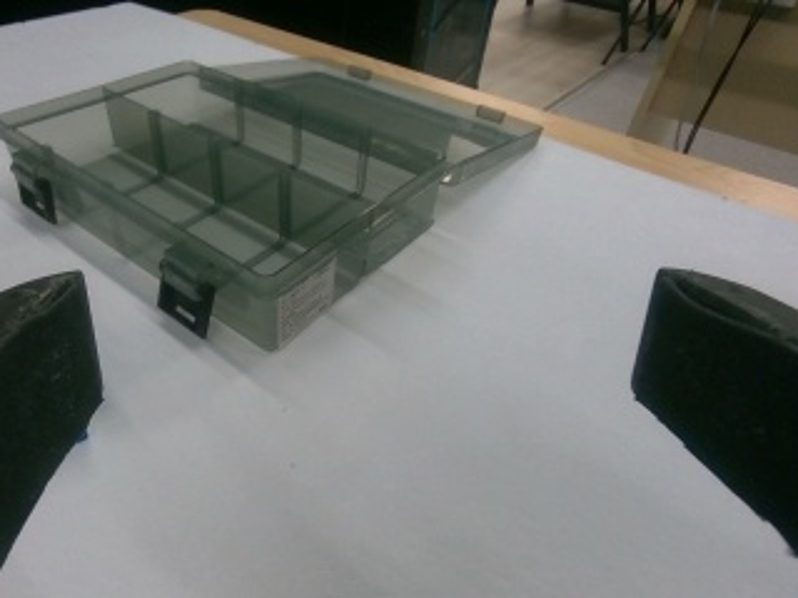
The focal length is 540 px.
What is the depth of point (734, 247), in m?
0.28
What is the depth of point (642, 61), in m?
2.92
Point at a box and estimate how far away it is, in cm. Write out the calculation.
Position in the image: (235, 188)
Endpoints: (1, 140), (422, 233)
Apparent span = sqrt((422 - 1)^2 + (233 - 140)^2) = 431 px
True span: about 21.9 cm
Depth = focal length * true span / apparent span = 540 * 21.9 / 431 = 27.4 cm
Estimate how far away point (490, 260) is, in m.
0.27
